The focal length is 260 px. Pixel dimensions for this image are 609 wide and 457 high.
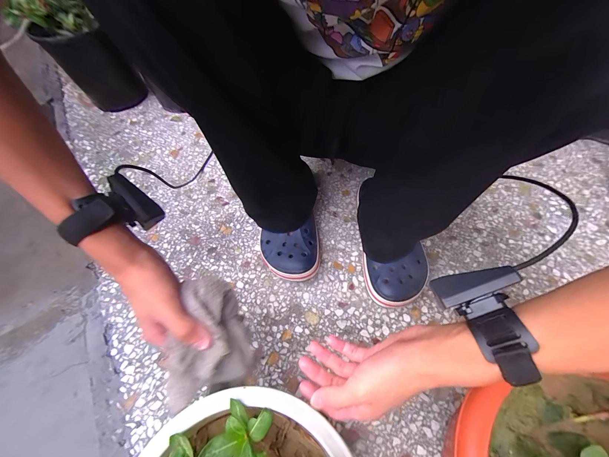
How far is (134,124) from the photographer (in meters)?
0.745

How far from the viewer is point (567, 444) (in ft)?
0.844

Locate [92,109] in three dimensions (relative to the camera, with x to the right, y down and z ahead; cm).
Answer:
(-65.0, -36.4, 79.8)

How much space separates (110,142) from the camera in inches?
27.85

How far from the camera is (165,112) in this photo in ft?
2.543

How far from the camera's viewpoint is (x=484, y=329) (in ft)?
0.678

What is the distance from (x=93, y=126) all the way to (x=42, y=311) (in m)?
0.507

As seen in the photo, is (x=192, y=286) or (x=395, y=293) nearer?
(x=192, y=286)

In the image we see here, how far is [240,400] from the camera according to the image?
277 mm

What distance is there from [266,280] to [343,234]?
190 millimetres

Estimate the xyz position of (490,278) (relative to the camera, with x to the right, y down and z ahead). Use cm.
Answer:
(17.1, 4.5, 23.9)

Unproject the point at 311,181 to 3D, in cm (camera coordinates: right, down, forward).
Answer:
(1.4, -8.9, 49.5)

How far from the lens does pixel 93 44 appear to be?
0.652 metres

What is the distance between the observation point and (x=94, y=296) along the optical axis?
488 millimetres

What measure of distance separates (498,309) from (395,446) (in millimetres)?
289

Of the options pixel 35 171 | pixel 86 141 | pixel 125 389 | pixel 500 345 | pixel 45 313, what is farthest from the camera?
pixel 86 141

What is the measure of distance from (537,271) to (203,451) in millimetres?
619

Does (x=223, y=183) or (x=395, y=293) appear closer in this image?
(x=395, y=293)

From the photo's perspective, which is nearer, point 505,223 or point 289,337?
point 289,337

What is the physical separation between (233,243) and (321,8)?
43.3 cm

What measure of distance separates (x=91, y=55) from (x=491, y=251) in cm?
103.6

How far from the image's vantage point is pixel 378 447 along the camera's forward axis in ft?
1.217

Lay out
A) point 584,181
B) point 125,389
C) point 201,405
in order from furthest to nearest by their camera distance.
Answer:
point 584,181
point 125,389
point 201,405
